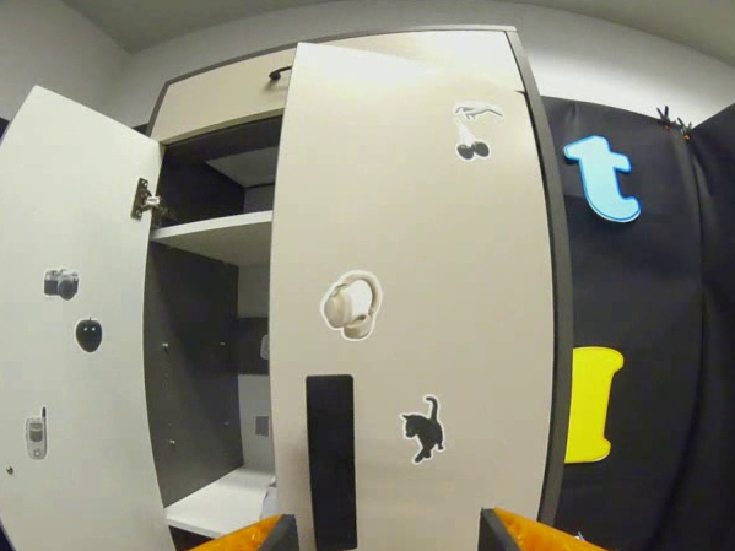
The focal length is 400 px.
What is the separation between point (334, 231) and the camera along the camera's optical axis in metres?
0.33

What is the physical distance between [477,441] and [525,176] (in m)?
0.31

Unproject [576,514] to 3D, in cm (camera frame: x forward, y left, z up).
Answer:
(76.7, -57.3, -70.7)

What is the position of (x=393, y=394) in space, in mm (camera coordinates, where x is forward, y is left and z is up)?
(317, -22, -113)

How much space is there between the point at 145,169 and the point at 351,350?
0.40 meters

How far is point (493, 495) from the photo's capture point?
318 millimetres

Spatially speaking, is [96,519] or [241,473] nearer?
[96,519]

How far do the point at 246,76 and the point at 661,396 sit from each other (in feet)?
3.94

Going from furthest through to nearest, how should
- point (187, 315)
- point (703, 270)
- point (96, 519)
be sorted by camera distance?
point (703, 270)
point (187, 315)
point (96, 519)

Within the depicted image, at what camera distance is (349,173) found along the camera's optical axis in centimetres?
34.1

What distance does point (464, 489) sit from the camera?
1.031 feet

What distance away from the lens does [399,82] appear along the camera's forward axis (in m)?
0.38

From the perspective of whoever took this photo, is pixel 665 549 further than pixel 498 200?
Yes

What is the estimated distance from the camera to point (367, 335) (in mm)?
321

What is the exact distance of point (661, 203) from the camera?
34.28 inches

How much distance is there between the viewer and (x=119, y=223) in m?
0.41

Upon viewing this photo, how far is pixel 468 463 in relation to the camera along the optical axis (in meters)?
0.32

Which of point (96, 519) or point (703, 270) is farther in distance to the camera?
point (703, 270)

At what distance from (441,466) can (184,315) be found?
0.45 meters

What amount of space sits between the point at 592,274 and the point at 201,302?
873mm

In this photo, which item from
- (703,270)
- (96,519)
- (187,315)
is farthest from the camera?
(703,270)

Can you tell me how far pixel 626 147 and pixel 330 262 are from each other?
1066 mm

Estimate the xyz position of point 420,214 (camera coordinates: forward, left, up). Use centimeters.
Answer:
(35.2, -4.7, 6.4)
